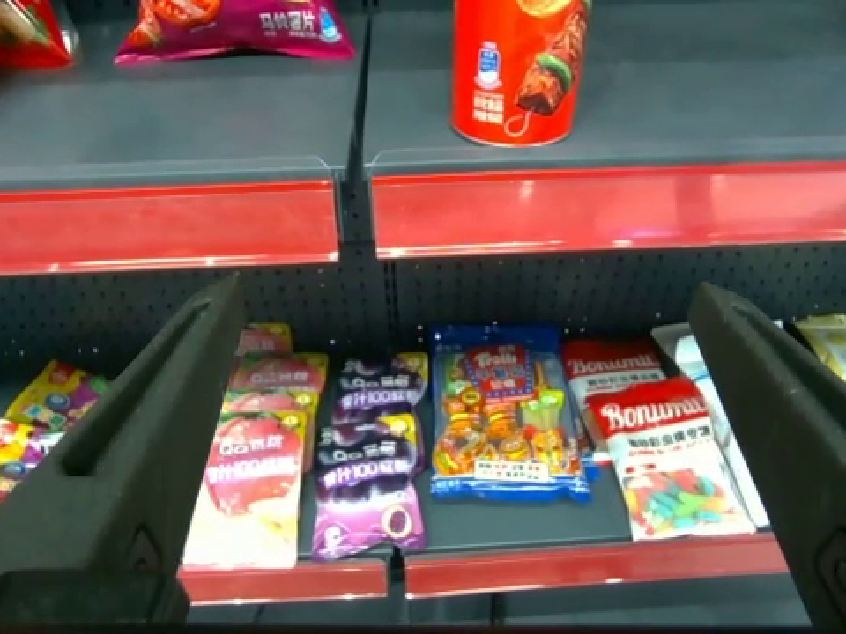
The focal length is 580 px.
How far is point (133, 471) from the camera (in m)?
0.08
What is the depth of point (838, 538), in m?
0.08
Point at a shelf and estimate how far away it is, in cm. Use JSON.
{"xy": [711, 97], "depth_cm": 32.7}
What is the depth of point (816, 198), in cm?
28.1
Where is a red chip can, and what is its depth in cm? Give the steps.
Position in the image: (520, 73)
Opposite edges: (453, 73), (580, 73)
Size in pixels = 580 − 453 = 127 px
True size ≈ 6.2 cm
Depth = focal length × true size / size in pixels = 580 × 6.2 / 127 = 28.3 cm
